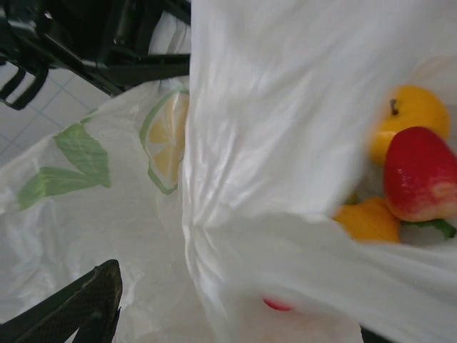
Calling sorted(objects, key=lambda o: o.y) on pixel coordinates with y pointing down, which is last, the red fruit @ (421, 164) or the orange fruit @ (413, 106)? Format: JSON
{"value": "the red fruit"}

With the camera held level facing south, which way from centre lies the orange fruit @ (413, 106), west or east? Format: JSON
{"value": "west"}

